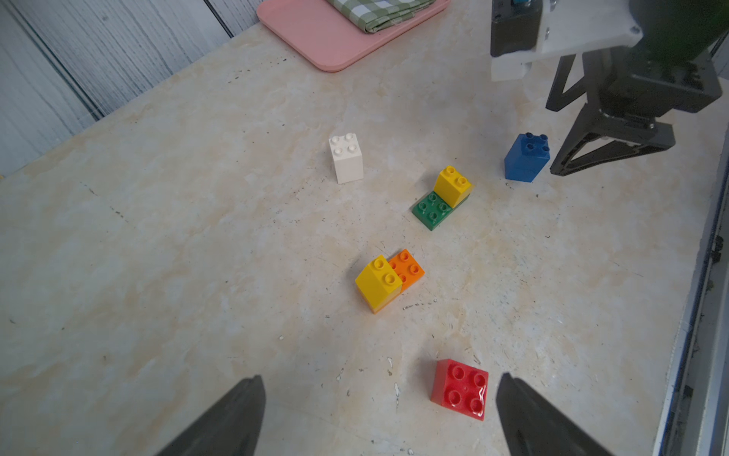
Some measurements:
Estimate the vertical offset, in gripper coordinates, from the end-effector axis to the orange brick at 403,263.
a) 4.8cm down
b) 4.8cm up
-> a
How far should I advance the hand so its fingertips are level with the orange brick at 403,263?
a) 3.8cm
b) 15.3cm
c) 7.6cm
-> b
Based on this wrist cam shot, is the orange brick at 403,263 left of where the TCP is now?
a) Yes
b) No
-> b
